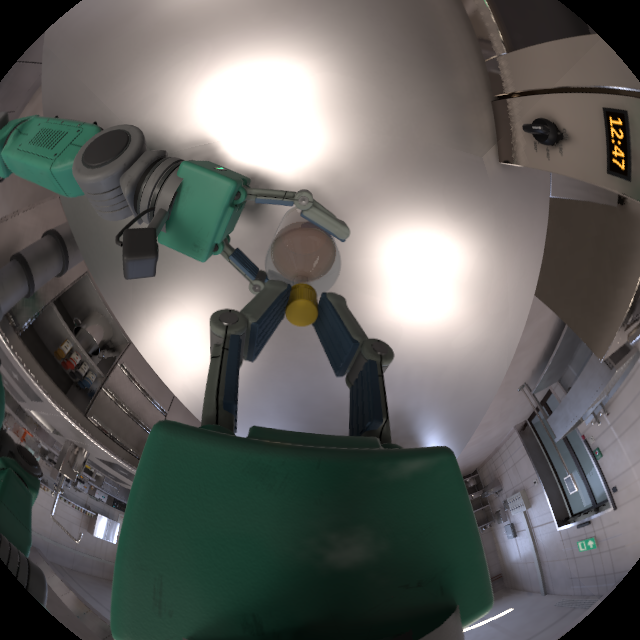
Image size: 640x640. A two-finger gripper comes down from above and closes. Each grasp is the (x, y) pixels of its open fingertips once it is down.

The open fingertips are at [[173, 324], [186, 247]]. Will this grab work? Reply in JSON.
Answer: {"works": false, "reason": "slips"}

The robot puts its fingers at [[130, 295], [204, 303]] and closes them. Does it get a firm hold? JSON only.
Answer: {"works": false, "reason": "misses"}

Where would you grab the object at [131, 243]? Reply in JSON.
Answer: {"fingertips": [[145, 209], [162, 279]]}

